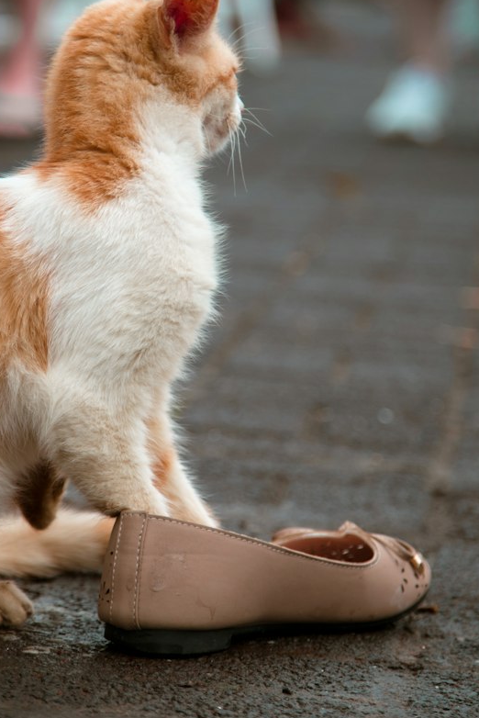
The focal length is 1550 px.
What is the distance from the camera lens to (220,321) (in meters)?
3.85

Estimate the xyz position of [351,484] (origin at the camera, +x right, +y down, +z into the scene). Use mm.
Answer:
(197, 220, 2747)

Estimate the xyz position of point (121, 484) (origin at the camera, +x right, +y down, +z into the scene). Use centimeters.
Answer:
(-15, 16, 195)

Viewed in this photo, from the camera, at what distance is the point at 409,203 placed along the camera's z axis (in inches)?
220

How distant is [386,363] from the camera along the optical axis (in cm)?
358

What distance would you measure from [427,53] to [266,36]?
4.86 metres

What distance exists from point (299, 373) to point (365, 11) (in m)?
13.9

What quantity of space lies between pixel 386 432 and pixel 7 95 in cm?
329

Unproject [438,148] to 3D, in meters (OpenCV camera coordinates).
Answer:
(0.89, -0.94, 6.92)

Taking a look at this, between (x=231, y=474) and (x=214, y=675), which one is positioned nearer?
(x=214, y=675)

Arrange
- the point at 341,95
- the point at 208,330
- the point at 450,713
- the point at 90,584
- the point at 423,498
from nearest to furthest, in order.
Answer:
the point at 450,713 < the point at 90,584 < the point at 423,498 < the point at 208,330 < the point at 341,95

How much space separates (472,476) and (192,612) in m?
1.03

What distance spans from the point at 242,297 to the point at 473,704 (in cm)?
230

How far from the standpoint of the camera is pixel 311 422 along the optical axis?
310cm

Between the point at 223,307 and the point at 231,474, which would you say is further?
the point at 223,307

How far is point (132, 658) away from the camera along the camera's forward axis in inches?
77.5

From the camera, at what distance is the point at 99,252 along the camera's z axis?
6.34ft

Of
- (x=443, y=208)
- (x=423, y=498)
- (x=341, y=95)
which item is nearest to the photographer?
(x=423, y=498)

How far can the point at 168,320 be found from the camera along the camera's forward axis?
195cm

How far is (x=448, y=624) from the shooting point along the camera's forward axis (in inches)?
86.1

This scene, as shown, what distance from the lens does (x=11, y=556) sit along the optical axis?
2268 mm

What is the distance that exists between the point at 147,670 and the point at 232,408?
1.27m

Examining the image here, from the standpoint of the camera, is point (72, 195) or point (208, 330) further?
point (208, 330)
